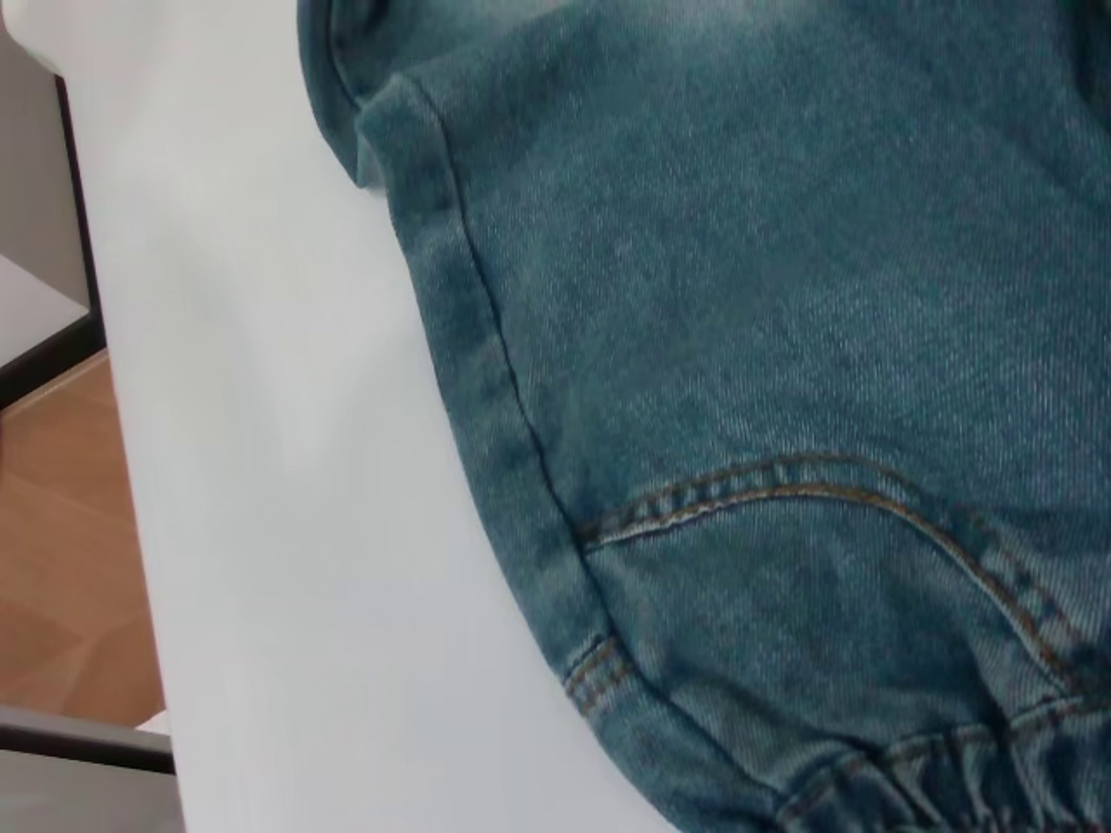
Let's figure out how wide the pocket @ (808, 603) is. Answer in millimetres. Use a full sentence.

A gripper closing on the pocket @ (808, 603) needs an opening of about 80 mm.

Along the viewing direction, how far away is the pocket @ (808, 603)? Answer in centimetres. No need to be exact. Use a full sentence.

The camera is separated from the pocket @ (808, 603) by 23 cm.

